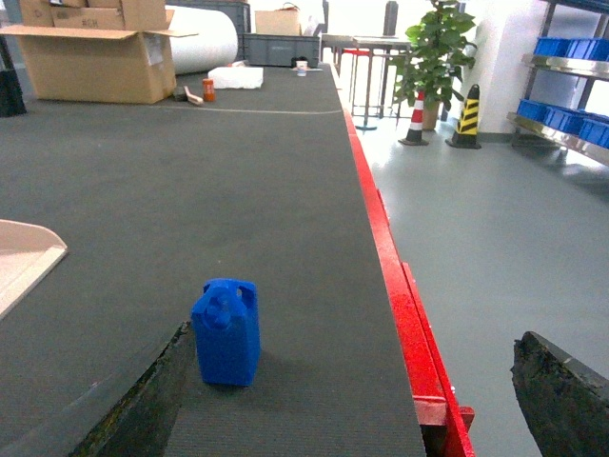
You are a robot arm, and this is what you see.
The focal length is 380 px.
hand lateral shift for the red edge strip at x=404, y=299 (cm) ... 10.0 to the right
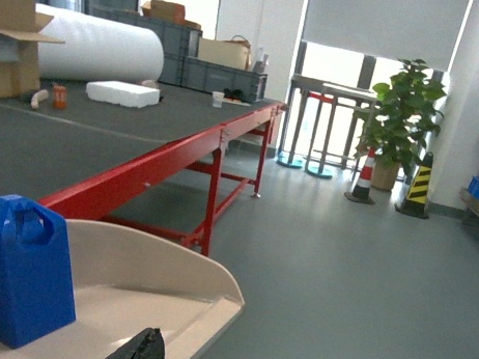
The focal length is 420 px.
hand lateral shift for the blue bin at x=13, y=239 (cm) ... 18.9 to the left
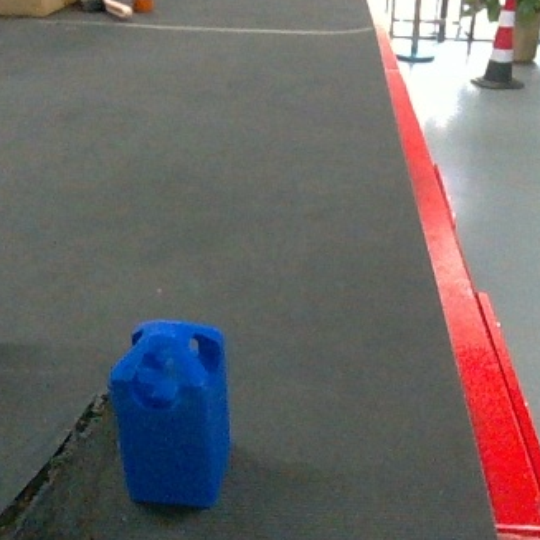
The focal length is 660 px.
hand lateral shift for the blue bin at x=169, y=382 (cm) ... 7.9 to the left
